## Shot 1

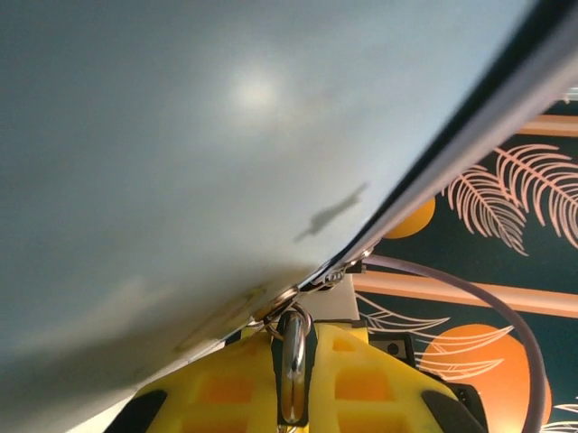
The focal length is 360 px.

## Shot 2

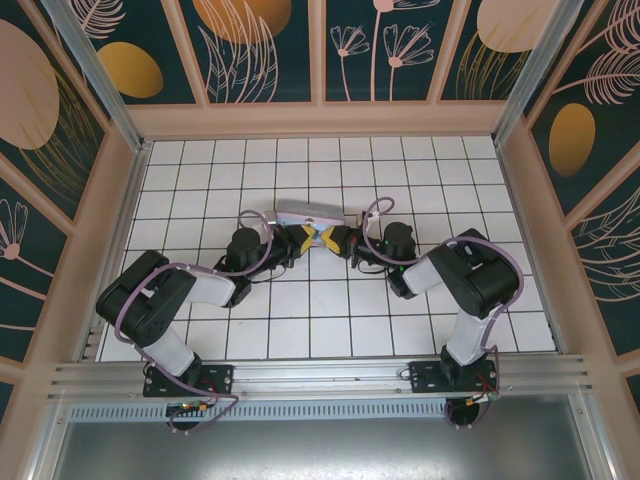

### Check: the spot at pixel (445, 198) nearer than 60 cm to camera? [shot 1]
nope

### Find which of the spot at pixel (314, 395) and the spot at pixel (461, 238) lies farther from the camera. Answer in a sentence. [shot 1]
Of the spot at pixel (314, 395) and the spot at pixel (461, 238), the one with the larger depth is the spot at pixel (461, 238).

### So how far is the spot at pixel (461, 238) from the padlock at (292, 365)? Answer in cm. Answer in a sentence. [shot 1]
Measured in 3D, the distance from the spot at pixel (461, 238) to the padlock at (292, 365) is 71.2 cm.

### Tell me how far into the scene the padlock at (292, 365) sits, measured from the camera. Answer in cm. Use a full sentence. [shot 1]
The distance between the camera and the padlock at (292, 365) comes out to 7.1 cm.

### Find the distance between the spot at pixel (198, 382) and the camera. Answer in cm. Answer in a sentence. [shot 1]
From where the picture was taken, the spot at pixel (198, 382) is about 6.8 cm away.

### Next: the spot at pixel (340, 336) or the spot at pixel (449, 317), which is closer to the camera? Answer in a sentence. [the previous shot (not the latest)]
Between the spot at pixel (340, 336) and the spot at pixel (449, 317), the one closer to the camera is the spot at pixel (340, 336).

